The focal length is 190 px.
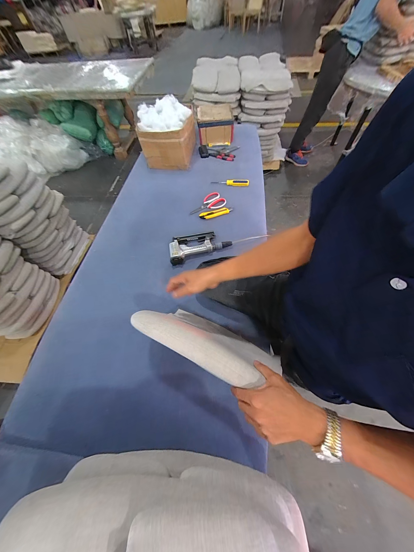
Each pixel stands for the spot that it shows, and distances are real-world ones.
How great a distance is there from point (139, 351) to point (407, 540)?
154.6cm

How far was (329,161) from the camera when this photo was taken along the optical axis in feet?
7.17

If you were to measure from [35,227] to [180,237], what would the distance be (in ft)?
3.79

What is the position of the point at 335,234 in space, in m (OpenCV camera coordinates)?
(0.174, -0.057, 0.247)

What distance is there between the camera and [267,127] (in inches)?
69.66

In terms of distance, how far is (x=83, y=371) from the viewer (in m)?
0.57

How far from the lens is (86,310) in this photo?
25.91 inches

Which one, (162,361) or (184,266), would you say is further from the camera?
(184,266)

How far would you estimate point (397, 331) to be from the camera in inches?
7.19

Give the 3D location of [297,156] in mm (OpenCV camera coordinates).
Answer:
(1107, -1460, 2208)

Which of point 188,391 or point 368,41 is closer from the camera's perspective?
point 188,391

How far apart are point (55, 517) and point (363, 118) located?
2.71m

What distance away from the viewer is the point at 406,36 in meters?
1.32

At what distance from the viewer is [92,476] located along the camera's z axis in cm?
32.8

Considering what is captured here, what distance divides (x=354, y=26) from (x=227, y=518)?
8.513 feet

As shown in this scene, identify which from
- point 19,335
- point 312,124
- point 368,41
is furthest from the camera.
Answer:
point 312,124

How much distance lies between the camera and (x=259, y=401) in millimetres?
317

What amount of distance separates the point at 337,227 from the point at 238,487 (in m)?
0.44

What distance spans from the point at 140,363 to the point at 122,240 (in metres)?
0.51

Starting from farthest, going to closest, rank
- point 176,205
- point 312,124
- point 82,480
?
1. point 312,124
2. point 176,205
3. point 82,480

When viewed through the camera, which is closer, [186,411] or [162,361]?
[186,411]

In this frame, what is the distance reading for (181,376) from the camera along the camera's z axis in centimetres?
56.2

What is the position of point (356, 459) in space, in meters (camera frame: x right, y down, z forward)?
(0.208, 0.252, 0.260)
